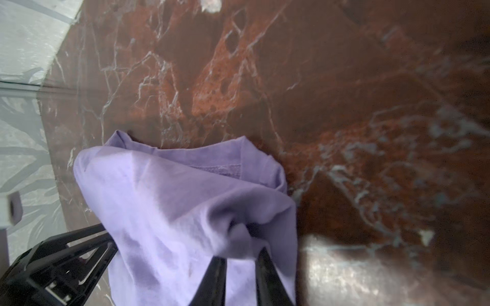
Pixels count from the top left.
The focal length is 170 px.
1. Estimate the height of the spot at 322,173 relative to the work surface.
Roughly 0.0 cm.
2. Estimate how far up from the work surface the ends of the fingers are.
Roughly 2.9 cm.
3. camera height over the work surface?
Roughly 9.7 cm.
